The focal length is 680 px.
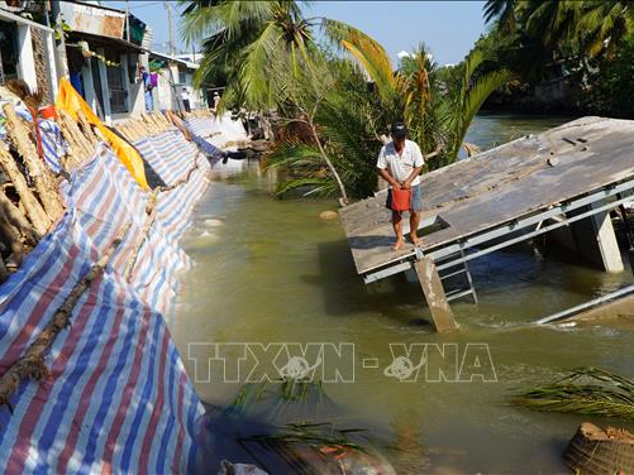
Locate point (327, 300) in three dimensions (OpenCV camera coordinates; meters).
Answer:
(0.14, 0.87, 9.51)

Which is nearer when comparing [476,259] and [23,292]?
[23,292]

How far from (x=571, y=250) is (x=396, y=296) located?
366 cm

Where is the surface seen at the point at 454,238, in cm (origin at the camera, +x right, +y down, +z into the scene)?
(149, 1, 731)

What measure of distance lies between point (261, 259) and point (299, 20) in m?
10.5

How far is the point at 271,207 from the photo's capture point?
54.4 ft

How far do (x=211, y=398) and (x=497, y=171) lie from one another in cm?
524

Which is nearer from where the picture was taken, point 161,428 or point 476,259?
point 161,428

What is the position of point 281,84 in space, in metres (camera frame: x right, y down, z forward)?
(-0.86, -3.74, 16.59)

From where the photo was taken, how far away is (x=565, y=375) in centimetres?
685

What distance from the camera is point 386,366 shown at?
7289mm

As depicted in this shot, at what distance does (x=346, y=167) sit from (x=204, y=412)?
969cm

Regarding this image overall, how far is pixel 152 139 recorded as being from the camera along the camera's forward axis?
17.3 meters

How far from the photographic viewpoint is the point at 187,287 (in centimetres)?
995

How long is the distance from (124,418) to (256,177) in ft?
59.2

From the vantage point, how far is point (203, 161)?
22539mm

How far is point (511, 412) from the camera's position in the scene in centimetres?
613

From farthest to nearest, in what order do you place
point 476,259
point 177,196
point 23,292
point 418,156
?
point 177,196
point 476,259
point 418,156
point 23,292

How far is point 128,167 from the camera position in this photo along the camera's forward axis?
1156 centimetres

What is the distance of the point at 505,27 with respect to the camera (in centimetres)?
4597

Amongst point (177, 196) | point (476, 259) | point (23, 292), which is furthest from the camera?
point (177, 196)

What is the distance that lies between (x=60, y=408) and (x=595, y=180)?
236 inches

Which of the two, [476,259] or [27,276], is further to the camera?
[476,259]
